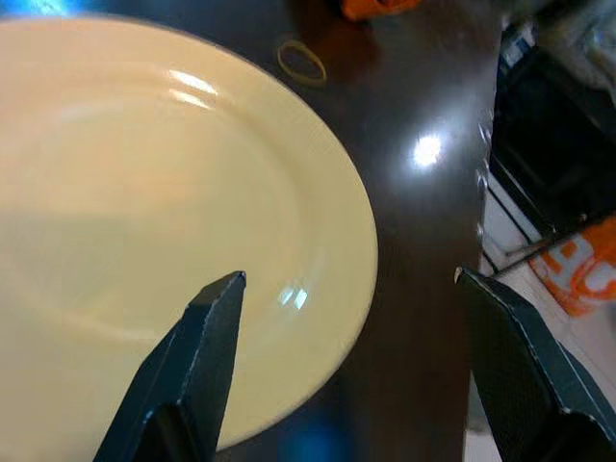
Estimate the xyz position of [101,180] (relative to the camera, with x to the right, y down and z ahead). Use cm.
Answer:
(-8.8, -2.0, 16.7)

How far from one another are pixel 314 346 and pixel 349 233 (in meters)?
0.067

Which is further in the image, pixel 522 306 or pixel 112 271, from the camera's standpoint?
pixel 112 271

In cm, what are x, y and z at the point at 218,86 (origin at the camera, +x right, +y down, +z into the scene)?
(-5.1, -8.1, 22.4)

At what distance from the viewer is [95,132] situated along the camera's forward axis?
178 millimetres

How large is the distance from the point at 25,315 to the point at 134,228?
4.9 centimetres

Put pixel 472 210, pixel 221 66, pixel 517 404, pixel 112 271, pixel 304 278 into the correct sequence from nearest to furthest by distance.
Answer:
pixel 517 404 → pixel 112 271 → pixel 304 278 → pixel 221 66 → pixel 472 210

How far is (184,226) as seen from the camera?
0.567 feet

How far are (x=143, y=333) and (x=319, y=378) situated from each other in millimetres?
70

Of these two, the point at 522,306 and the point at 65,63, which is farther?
the point at 65,63

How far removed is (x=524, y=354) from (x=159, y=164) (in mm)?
165

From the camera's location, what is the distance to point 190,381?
0.069m

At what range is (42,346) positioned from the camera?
12.6 cm

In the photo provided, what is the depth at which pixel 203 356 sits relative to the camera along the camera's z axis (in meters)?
0.076

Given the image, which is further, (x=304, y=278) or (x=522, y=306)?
(x=304, y=278)

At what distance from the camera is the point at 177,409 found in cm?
6.4

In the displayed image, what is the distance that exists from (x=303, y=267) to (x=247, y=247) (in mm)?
28

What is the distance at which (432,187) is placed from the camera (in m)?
0.292

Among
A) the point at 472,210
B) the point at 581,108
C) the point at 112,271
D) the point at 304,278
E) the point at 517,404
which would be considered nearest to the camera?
the point at 517,404

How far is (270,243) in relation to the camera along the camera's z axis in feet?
0.616

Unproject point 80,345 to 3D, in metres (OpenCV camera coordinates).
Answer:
(-0.077, 0.040, 0.132)

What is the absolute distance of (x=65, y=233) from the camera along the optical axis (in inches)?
5.88

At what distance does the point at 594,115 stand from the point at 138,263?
3.529 feet
